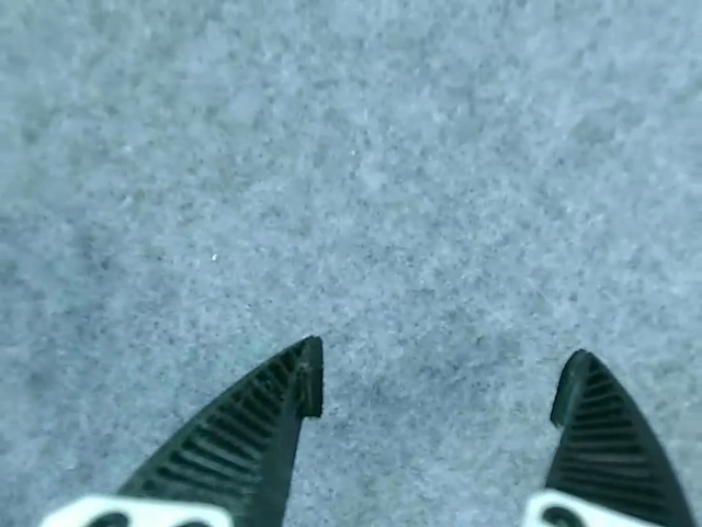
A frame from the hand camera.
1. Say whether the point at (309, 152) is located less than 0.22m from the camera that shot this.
yep
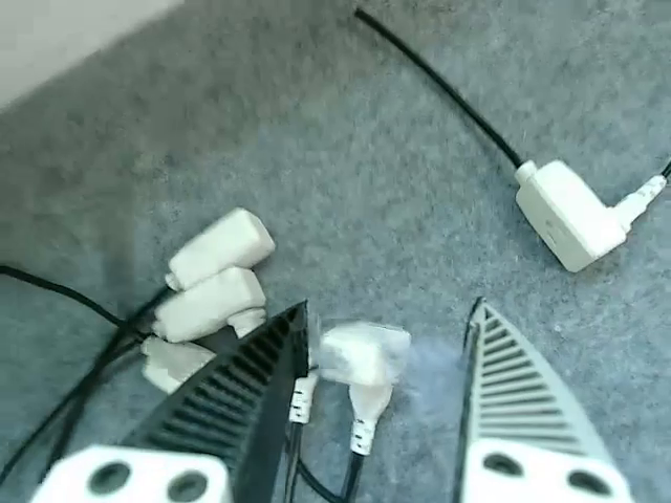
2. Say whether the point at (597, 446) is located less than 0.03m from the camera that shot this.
nope
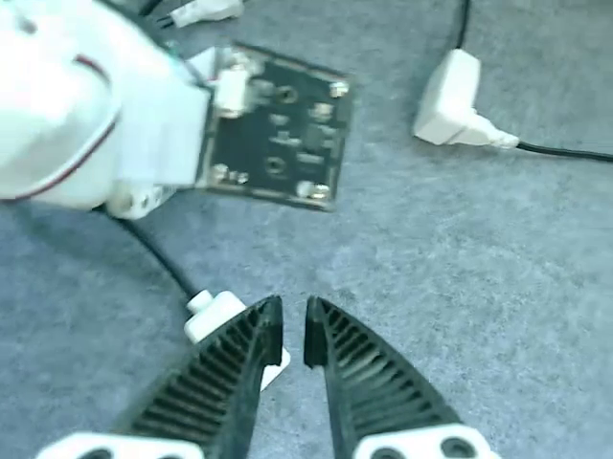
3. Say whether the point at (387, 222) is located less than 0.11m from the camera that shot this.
nope
